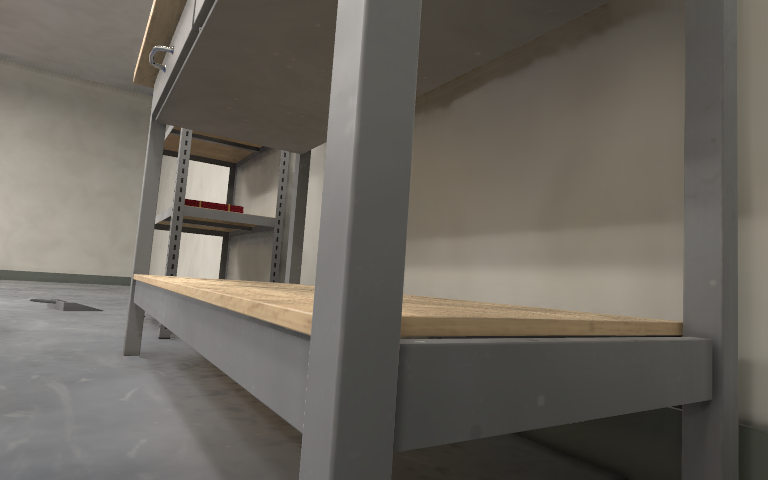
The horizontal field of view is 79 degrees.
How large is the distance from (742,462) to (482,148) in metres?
0.720

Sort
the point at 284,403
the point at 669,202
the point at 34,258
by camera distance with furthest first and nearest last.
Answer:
1. the point at 34,258
2. the point at 669,202
3. the point at 284,403

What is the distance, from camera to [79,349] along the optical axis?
1.450 m

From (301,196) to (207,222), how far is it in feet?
2.672

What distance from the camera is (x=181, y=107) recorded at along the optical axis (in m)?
1.316

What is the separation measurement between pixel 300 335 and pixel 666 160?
2.137 ft

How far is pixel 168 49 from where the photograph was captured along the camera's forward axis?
1.125 metres

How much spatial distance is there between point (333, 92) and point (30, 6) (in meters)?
5.798

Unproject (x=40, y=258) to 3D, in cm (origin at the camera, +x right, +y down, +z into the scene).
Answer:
(-432.4, 23.3, 585.2)

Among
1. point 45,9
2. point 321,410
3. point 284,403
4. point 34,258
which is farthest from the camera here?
point 34,258

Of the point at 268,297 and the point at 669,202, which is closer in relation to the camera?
the point at 268,297

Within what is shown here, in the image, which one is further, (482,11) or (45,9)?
(45,9)

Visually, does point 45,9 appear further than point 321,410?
Yes

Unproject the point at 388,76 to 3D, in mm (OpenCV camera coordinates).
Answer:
(3, -105, 297)

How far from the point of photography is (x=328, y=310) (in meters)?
0.288

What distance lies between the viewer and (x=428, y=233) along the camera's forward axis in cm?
119.7

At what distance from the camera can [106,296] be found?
12.940 ft

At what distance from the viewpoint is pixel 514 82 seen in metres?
1.002

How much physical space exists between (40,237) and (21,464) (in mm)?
6521

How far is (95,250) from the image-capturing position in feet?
20.258

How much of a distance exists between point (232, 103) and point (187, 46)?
27.7cm

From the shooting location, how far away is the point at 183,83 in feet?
3.758

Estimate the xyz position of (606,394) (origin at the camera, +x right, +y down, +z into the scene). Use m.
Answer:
(0.205, 0.142, 0.428)
